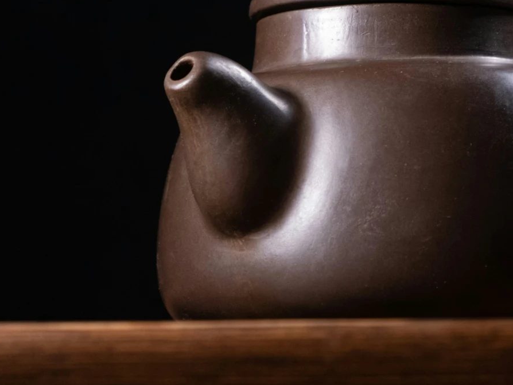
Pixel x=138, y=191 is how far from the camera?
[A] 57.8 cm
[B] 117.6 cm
[A]
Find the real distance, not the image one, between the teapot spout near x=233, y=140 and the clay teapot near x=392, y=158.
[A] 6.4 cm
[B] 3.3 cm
[B]
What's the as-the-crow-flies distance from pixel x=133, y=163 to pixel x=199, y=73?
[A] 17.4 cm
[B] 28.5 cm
[A]
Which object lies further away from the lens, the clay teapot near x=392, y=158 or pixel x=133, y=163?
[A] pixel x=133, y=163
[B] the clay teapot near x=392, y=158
[A]
